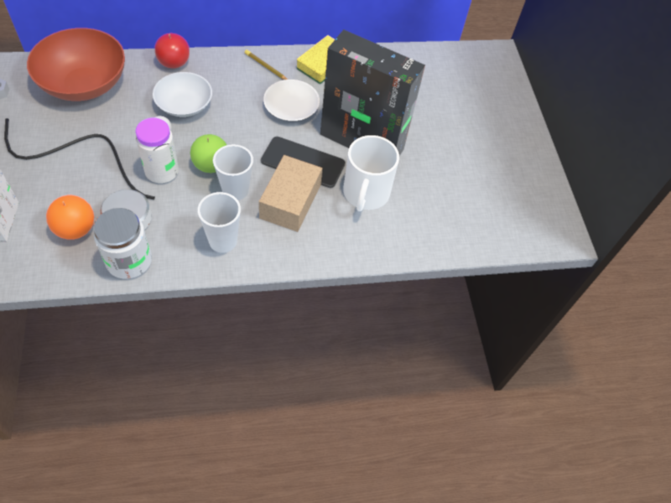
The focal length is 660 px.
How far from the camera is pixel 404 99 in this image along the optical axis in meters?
1.144

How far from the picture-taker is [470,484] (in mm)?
1673

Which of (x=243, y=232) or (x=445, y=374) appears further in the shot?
(x=445, y=374)

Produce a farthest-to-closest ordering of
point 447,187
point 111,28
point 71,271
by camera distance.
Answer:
point 111,28 → point 447,187 → point 71,271

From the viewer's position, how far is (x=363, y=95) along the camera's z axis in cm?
118.7

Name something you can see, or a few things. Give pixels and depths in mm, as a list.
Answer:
- phone (305, 155): 1293 mm
- mug (371, 161): 1260 mm
- jar (157, 150): 1156 mm
- bowl (182, 94): 1358 mm

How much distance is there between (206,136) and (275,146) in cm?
14.2

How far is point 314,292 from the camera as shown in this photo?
192.9 cm

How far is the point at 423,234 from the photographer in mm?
1227

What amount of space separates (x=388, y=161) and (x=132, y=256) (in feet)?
1.614

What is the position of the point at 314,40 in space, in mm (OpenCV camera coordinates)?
(-59, -606, 1889)

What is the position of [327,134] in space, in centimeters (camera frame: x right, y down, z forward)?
(-1.6, -23.5, 132.1)

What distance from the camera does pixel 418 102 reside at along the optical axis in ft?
4.608

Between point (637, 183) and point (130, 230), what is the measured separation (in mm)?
833

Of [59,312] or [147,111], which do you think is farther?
[59,312]

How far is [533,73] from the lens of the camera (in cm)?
144.5

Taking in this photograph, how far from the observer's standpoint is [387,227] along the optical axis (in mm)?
1228

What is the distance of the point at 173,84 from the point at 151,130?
0.241m
